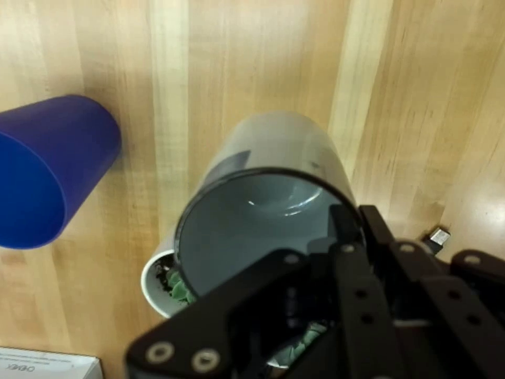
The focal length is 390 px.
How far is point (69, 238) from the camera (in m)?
0.371
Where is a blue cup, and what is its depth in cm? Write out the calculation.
Position in the image: (80, 139)
Opposite edges: (16, 108), (53, 240)
Span in pixels = sqrt((53 - 16)^2 + (240 - 108)^2) = 137 px
Actual span: about 8.6 cm
Distance from the camera = focal length * actual span / span in pixels = 390 * 8.6 / 137 = 24.5 cm
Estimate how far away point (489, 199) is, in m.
0.309
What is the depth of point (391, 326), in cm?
8.5
